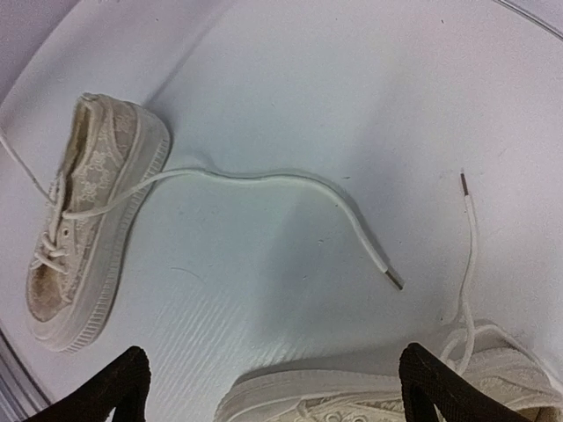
In this image, the depth of the surface at (210, 169) is roughly 26.1cm.
The estimated distance from the surface at (274, 185) to the surface at (210, 169) is 6.0cm.
The distance from the camera to the surface at (442, 81) comes out to 24.1cm.
The camera sees the surface at (274, 185) at a depth of 24.6cm.
In the real scene, the surface at (128, 289) and the surface at (237, 210) are separated by 12.6cm, point to point.
